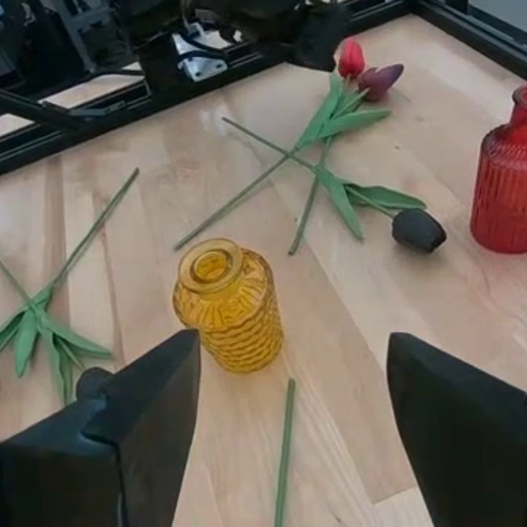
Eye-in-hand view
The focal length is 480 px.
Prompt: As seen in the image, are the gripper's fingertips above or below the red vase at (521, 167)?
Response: Below.

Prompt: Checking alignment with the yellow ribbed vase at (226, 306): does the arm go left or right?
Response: Left.

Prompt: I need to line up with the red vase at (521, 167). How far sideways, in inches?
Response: Right by 6.7 inches.

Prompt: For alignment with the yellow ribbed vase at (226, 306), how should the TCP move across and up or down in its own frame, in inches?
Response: Left by 1.1 inches and down by 3.0 inches.

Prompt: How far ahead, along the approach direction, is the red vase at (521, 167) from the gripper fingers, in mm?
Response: Around 228 millimeters.

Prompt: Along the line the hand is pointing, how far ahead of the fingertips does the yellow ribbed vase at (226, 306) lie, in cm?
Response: Around 18.3 centimeters.

